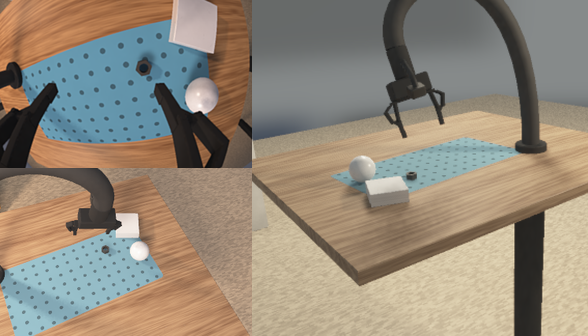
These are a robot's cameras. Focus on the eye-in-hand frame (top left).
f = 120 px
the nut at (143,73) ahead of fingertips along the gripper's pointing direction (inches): 3.4
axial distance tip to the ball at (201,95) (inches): 0.9
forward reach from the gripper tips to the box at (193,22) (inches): 3.2
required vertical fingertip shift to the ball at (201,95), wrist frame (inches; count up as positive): -1.4
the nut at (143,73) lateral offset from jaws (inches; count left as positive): -2.4
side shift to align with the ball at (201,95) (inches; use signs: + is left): -5.7
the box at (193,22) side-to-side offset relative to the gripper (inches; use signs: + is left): -5.5
